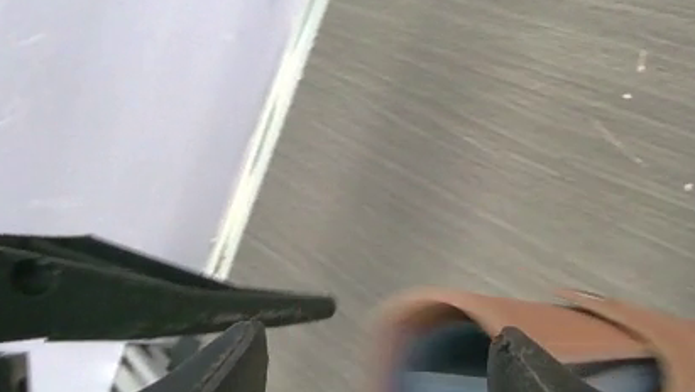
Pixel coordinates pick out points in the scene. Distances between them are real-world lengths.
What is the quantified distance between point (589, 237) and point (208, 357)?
10.68 inches

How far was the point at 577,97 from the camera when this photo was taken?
0.37m

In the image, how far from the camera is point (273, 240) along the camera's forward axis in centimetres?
52.5

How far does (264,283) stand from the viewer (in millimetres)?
525

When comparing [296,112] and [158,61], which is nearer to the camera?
[296,112]

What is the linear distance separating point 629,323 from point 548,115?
0.16 metres

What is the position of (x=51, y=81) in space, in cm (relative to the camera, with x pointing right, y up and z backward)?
(-20.4, 7.8, -52.4)

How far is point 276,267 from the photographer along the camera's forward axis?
1.703ft

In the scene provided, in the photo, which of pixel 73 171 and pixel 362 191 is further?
pixel 73 171

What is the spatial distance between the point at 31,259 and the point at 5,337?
1.6 centimetres

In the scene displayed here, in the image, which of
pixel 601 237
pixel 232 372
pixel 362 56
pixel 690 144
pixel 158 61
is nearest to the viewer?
pixel 232 372

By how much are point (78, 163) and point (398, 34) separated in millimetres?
259

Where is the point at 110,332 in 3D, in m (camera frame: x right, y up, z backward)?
(-0.051, -0.030, -0.160)

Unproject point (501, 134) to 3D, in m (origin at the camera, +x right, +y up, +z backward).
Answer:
(0.085, 0.033, -0.401)

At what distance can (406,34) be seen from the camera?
1.524ft

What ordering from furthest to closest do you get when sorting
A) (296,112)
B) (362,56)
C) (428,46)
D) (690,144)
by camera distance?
(296,112) → (362,56) → (428,46) → (690,144)

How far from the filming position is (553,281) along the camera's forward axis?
0.36 m

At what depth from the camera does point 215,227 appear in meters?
0.65

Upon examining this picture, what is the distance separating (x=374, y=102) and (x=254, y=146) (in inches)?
5.93

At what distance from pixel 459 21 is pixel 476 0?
0.049ft

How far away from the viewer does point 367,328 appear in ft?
1.47

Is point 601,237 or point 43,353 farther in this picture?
point 43,353

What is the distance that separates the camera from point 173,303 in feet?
0.55
